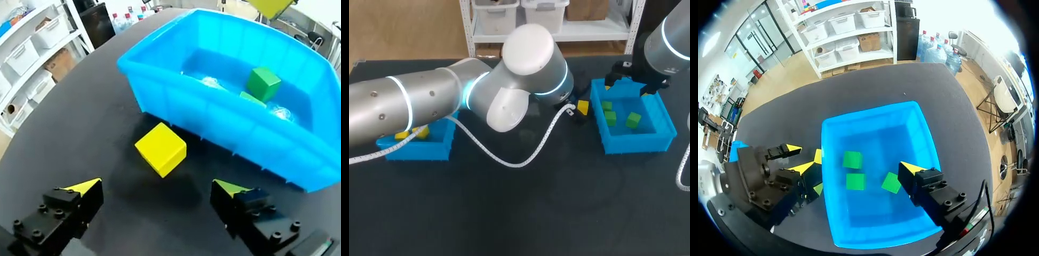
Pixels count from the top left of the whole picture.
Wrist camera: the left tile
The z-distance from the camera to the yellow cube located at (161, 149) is 4.6 inches.
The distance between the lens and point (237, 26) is 6.4 inches.
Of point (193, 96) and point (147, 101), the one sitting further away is point (147, 101).
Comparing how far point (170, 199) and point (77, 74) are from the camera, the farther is point (77, 74).
